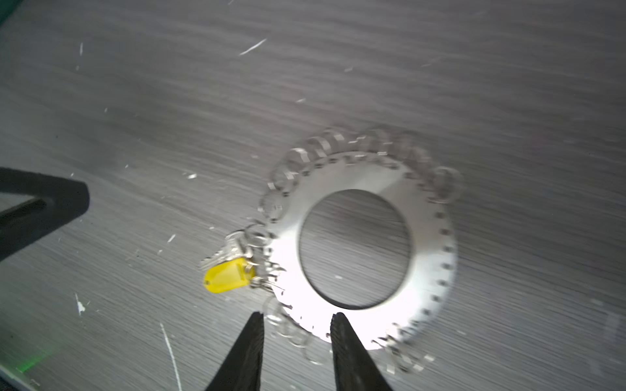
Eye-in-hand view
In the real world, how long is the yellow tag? 47 mm
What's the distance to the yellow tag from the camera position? 188 mm
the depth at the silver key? 189 mm
